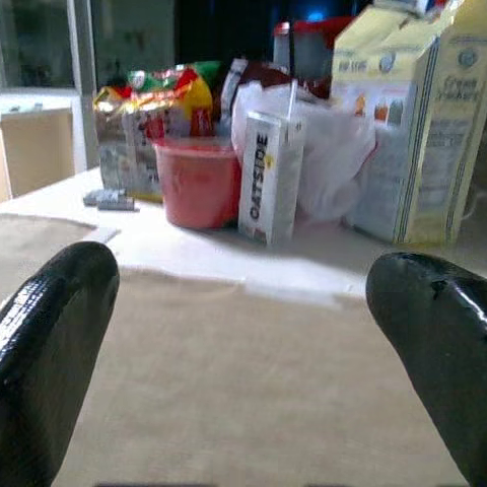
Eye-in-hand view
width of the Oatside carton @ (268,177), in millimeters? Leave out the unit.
55
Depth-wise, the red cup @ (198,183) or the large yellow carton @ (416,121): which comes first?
large yellow carton
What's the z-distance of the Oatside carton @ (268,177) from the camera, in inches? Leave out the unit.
14.2
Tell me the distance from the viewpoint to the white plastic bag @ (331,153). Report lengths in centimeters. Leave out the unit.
36.5
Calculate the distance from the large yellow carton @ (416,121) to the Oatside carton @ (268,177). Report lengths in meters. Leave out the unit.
0.135
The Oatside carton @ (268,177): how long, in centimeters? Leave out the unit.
11.7
